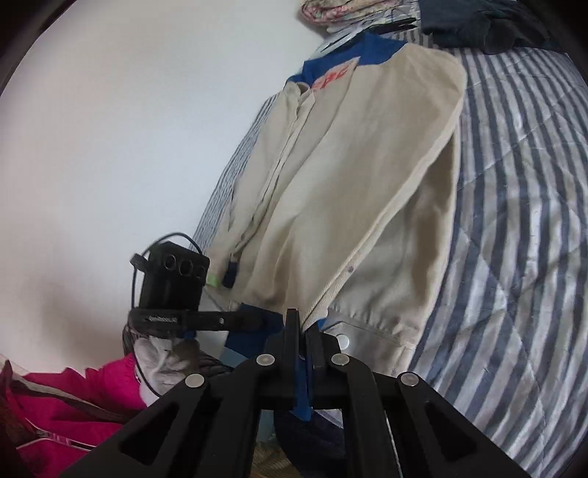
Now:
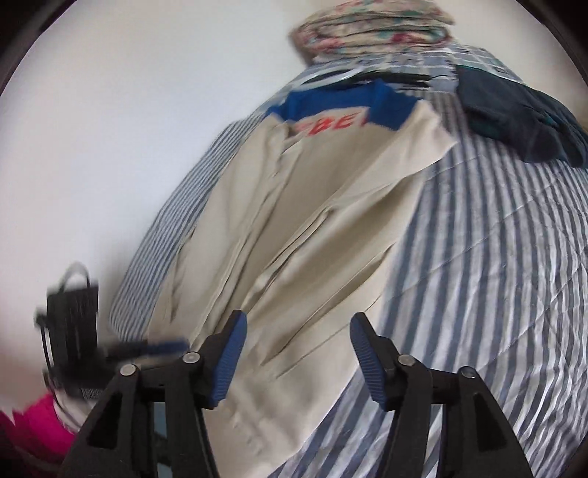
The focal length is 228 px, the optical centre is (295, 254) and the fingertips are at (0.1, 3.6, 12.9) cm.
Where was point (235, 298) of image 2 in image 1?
[273, 199]
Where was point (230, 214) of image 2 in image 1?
[267, 153]
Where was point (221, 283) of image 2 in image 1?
[261, 194]
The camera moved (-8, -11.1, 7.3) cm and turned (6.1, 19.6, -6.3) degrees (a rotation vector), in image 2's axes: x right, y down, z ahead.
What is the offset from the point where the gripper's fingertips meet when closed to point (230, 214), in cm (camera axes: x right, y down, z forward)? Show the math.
In image 1: (267, 153)
Lens distortion: too large to triangulate
Estimated depth: about 32.9 cm
Right of the camera: about -9.8 cm
Down from the camera: about -5.9 cm
Offset = (right, down, depth) - fingertips = (-9.8, -5.9, 32.9) - (0.1, 3.6, 12.9) = (-9.9, -9.5, 20.0) cm
Would the fingertips close on that exact spot? no
